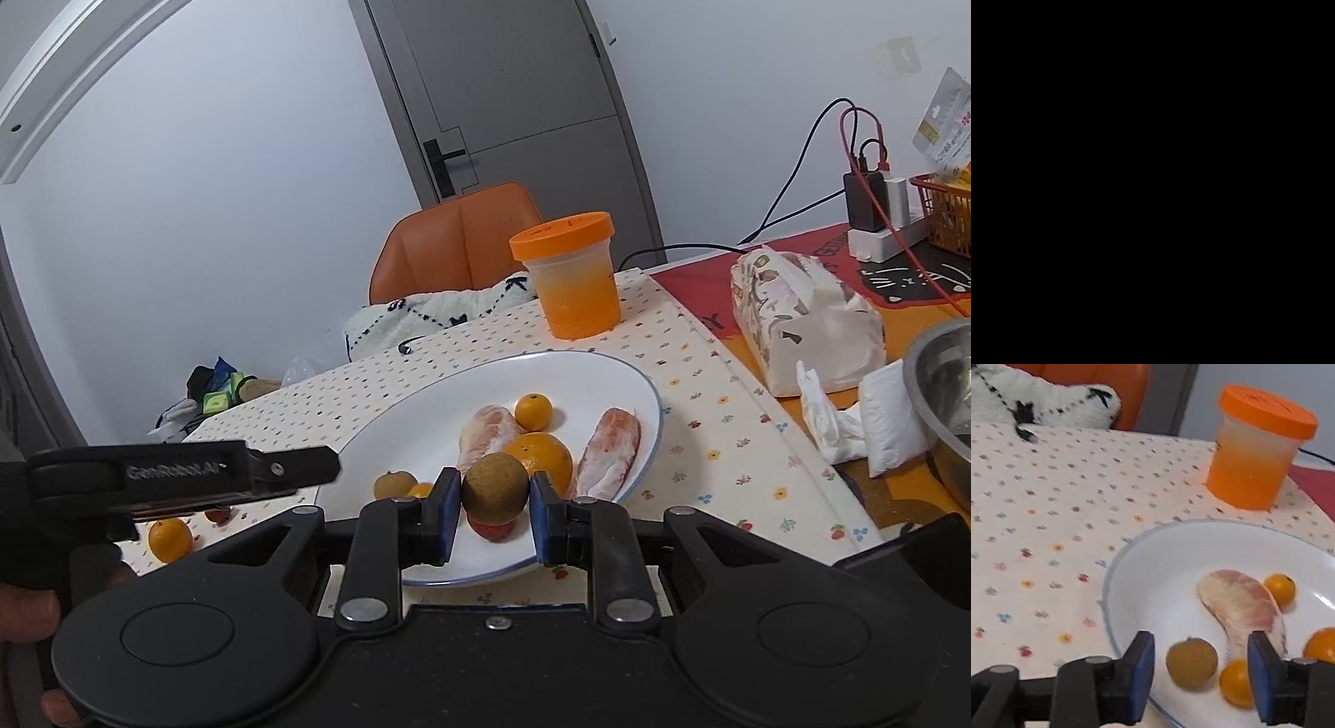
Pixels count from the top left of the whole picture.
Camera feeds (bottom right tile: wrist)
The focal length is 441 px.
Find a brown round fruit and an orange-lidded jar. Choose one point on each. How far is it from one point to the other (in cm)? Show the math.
Brown round fruit: pixel (1191, 663), depth ≈ 21.3 cm
Orange-lidded jar: pixel (1261, 445), depth ≈ 40.5 cm
Offset across the image ≈ 16.1 cm
Depth offset = 40.5 − 21.3 = 19.2 cm
Distance = √(offset across the image² + depth offset²) = √(16.1² + 19.2²) = 25.1 cm
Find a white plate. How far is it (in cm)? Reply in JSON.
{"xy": [1149, 569], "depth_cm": 26.4}
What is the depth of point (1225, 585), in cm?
28.3
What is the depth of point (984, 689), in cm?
8.6
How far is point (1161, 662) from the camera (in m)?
0.231
